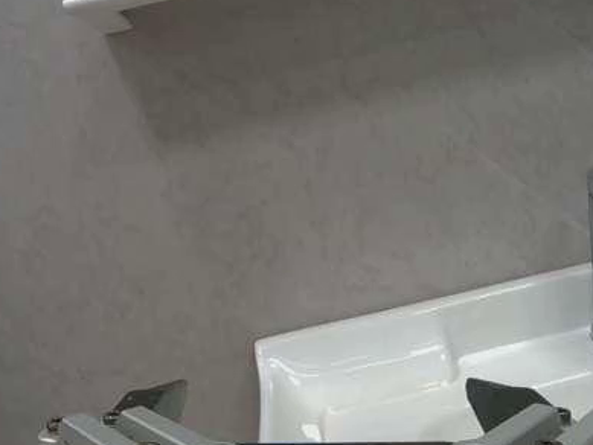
Camera-to-surface at (x=445, y=163) range (meters)? Digits only. Answer: 0.679
Kindly provide the distance between the surface at (x=445, y=163) and the surface at (x=0, y=154). [meters] Digits only. Answer: 0.487
Checking: how far is the surface at (x=509, y=115) from my camera right now (meters)? Digits only. Answer: 0.675
Tell me how far into the scene the surface at (x=337, y=133) sits, measured from the camera. [meters] Digits only. Answer: 0.665
The surface at (x=459, y=89) — depth (meters)? Digits only. Answer: 0.666
